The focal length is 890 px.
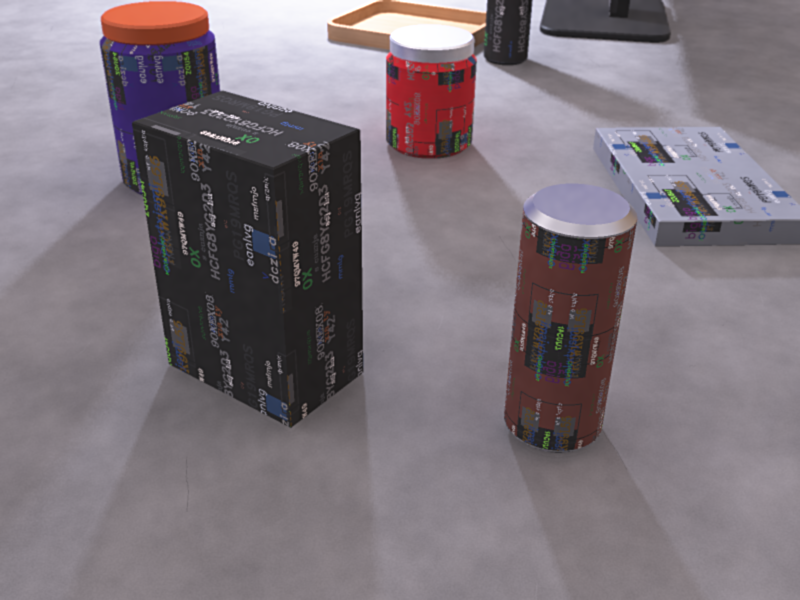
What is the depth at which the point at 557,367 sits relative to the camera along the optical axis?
434 mm

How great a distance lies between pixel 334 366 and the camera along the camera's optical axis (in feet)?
1.627

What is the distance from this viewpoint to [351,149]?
44.4 cm

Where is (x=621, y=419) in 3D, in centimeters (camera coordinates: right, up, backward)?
(12.3, -6.6, -49.1)

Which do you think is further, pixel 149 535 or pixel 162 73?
pixel 162 73

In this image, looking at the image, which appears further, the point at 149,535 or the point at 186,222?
the point at 186,222

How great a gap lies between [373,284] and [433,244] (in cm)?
7.4

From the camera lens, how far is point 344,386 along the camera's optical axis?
1.678ft

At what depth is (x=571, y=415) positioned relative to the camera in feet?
1.471

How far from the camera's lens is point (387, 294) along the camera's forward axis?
23.69 inches

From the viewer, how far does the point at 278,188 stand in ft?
1.339

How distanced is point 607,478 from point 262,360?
0.189 meters

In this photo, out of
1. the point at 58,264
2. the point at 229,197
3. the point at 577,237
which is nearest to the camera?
the point at 577,237

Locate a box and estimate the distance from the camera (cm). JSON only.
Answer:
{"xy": [697, 187], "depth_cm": 70.6}

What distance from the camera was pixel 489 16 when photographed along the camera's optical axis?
1031 mm

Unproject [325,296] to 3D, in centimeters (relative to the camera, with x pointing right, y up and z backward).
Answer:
(-3.9, 0.2, -46.7)

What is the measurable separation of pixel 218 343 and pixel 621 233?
8.85 inches

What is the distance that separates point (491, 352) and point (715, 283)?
186 millimetres
